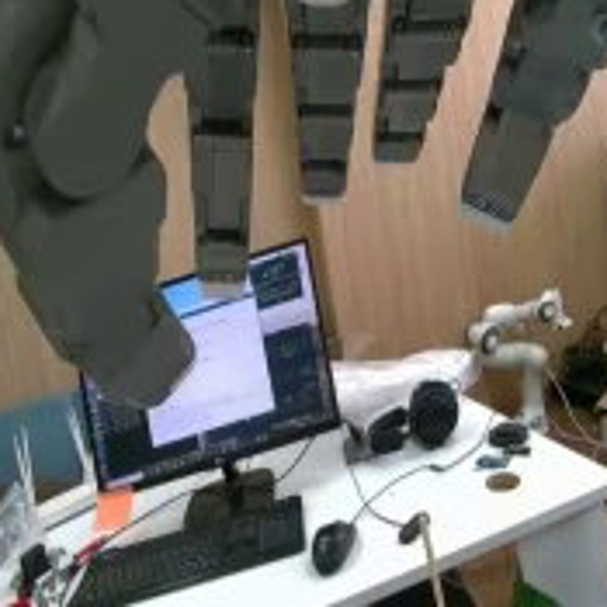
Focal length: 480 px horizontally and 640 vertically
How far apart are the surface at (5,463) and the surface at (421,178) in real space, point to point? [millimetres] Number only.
2423

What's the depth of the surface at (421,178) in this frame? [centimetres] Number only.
269.8

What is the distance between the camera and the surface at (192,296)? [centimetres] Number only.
104.9

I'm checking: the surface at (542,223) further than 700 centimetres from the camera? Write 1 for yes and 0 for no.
0

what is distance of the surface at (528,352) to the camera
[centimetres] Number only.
264.4

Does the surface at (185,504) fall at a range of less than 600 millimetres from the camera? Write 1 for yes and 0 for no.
0

